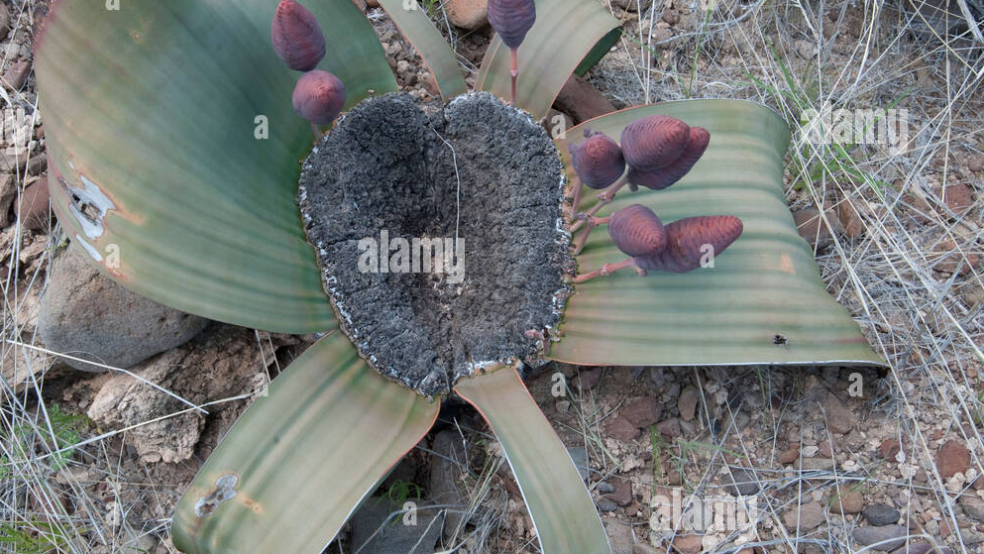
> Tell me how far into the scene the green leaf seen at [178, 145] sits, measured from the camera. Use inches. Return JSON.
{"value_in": 24.8}
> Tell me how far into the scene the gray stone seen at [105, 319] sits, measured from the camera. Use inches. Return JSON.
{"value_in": 27.5}
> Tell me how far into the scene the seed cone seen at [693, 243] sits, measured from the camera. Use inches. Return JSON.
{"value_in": 22.9}
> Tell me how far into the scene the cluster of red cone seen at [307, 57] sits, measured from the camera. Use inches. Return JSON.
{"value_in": 24.9}
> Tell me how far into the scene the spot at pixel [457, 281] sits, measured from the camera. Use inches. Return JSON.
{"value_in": 27.9}
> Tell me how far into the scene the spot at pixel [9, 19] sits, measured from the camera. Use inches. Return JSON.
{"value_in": 32.7}
